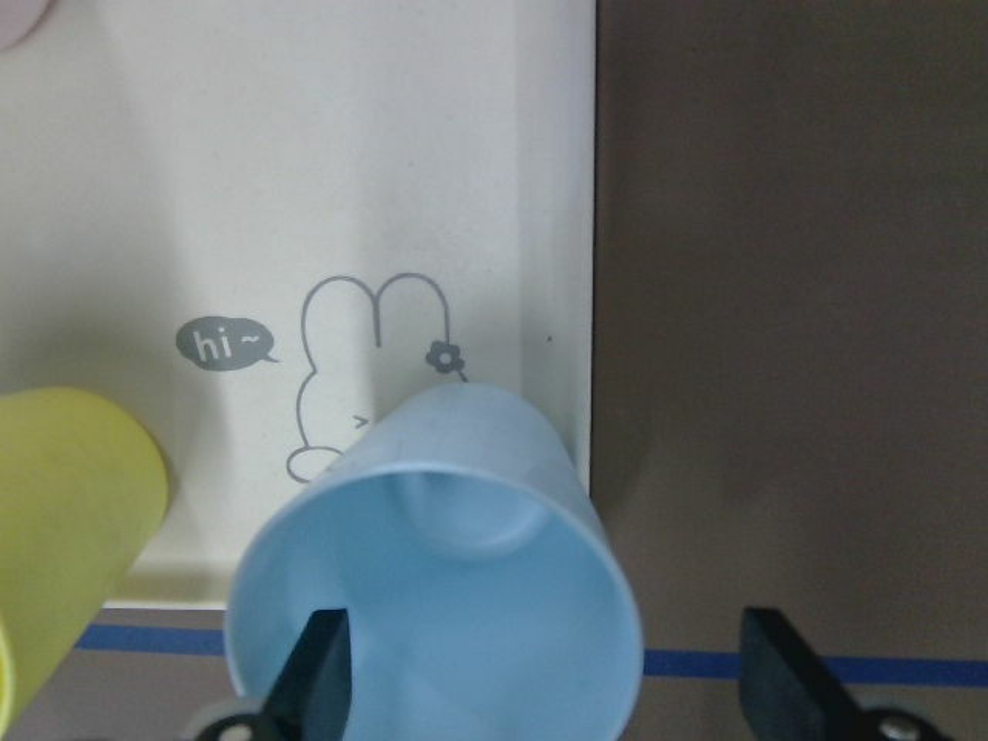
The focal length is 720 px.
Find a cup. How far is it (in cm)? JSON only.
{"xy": [451, 531], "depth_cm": 21.4}
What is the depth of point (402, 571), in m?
0.195
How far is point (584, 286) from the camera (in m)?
0.193
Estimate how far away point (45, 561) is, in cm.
15.1
